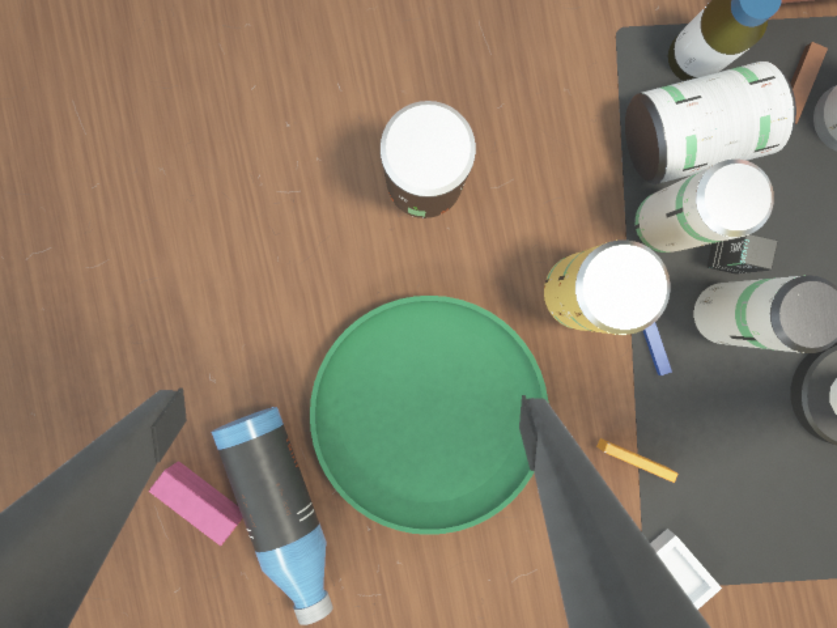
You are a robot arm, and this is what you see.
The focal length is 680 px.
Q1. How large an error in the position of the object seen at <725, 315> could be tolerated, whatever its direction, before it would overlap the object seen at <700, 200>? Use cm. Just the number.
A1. 4.1

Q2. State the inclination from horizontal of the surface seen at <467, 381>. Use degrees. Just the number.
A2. 0

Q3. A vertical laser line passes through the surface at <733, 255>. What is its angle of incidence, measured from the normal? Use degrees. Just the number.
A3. 90

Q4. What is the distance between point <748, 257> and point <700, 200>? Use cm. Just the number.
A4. 10.5

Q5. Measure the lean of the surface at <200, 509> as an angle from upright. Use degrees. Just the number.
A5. 89

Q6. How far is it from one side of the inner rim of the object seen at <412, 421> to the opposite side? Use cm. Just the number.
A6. 19.0

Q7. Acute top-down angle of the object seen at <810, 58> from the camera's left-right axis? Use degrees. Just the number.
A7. 68

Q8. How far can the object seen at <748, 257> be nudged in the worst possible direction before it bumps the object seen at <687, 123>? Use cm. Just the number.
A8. 5.7

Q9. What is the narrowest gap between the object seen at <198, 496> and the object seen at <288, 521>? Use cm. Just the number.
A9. 0.6

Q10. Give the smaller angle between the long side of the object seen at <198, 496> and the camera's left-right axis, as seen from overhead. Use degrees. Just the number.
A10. 38

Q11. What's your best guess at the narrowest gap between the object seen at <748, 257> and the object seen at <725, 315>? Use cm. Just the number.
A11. 0.9

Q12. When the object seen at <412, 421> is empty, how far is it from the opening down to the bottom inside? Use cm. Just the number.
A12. 2.0

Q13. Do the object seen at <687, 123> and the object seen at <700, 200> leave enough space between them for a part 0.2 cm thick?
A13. yes

